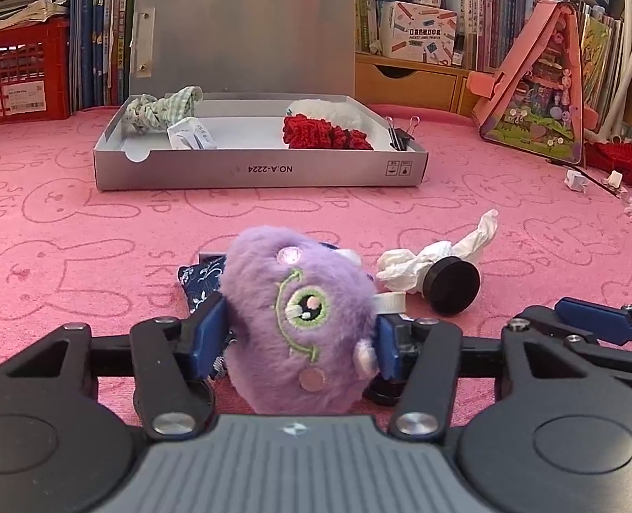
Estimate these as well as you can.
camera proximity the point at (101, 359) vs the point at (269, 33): The point at (101, 359).
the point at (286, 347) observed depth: 12.7 cm.
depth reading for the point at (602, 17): 58.9 cm.
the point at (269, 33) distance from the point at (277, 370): 51.6 cm.
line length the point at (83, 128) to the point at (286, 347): 46.0 cm.
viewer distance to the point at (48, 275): 21.3 cm.
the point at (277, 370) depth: 12.7 cm.
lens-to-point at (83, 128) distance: 44.0 cm.
